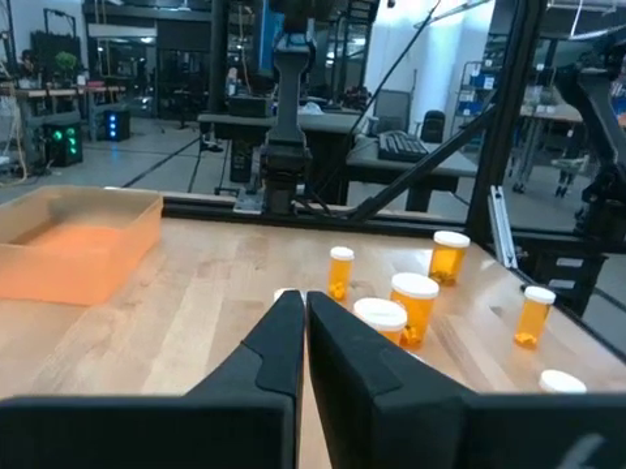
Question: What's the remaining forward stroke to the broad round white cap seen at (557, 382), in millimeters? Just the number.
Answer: 143

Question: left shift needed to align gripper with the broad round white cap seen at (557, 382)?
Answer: No.

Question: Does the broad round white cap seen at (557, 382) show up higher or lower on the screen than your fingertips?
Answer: Lower.

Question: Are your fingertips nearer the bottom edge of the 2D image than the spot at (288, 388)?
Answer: No.

